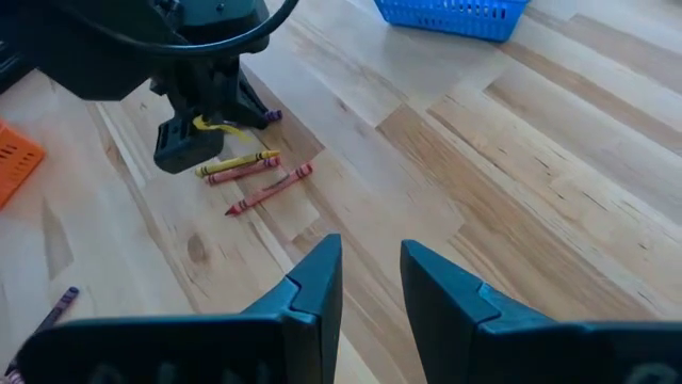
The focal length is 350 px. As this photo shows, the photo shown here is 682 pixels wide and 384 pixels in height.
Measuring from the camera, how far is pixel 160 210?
0.351 m

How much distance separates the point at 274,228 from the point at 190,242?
0.087 meters

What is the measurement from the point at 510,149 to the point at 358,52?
0.183 m

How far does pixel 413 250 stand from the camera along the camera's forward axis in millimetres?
97

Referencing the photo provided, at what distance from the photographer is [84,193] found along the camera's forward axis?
38.8 centimetres

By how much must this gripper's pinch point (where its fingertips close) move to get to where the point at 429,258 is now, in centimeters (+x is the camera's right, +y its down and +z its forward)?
(1.1, -0.1, -1.9)

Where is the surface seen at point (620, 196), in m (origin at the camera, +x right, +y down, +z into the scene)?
(0.197, 0.003, 0.246)

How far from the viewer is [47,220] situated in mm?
388

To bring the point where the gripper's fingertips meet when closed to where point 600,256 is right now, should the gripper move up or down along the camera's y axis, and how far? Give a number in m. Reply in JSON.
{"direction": "down", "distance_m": 0.026}

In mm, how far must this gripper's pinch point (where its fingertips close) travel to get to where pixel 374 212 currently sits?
182

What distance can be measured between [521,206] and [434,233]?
6.8cm

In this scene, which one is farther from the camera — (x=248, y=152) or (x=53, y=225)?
(x=53, y=225)

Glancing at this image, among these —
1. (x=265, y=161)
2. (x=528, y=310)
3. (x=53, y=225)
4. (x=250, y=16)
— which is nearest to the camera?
(x=528, y=310)

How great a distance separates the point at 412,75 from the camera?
33.2cm

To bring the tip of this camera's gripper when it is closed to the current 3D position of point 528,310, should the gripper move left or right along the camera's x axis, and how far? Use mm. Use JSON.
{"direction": "right", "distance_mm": 24}

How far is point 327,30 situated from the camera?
1.260 ft

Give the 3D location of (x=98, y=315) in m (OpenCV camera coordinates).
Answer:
(-0.235, 0.116, 0.324)

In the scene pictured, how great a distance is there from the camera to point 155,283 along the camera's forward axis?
321 millimetres

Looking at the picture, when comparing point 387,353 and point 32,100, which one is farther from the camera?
point 32,100

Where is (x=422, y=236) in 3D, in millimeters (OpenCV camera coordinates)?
(59, 35, 273)

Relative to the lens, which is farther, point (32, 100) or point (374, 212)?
point (32, 100)

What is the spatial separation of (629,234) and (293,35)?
366 mm

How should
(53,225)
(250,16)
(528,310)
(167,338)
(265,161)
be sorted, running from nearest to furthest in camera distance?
(167,338)
(528,310)
(250,16)
(265,161)
(53,225)

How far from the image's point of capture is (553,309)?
0.760 ft

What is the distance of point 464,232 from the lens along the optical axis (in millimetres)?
266

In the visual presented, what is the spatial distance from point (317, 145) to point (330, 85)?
6.9cm

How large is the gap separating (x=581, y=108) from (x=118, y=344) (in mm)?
333
